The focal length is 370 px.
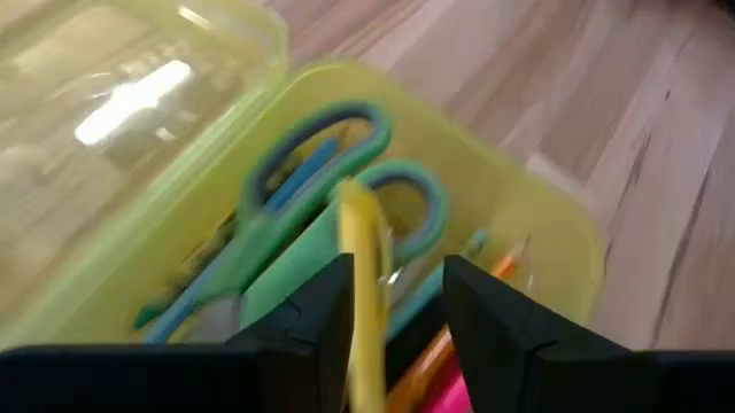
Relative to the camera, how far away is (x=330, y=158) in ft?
0.527

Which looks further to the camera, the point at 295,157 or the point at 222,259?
the point at 295,157

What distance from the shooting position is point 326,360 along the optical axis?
0.223 feet

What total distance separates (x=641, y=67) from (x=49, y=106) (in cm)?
32.1

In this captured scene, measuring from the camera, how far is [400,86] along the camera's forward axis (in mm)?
192

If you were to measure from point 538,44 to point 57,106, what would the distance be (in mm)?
253

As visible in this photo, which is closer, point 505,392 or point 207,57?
point 505,392

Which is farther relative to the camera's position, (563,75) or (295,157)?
(563,75)

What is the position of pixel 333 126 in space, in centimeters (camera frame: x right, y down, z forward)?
(-1.7, -3.9, 17.2)

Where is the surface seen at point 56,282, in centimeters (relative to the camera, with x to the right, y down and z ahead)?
(-11.9, 2.8, 13.9)

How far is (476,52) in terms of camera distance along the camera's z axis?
0.699 ft

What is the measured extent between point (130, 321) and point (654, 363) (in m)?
0.150

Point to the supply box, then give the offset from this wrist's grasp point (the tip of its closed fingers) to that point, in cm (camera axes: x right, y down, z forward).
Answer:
(540,231), offset (7.0, -0.9, 6.5)

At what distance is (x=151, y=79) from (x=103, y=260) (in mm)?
87

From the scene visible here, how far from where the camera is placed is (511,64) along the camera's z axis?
214mm

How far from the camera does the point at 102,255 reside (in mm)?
145

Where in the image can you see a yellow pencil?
(365, 288)

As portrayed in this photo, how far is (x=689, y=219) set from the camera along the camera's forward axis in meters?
0.196

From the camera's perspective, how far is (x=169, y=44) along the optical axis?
18.3cm
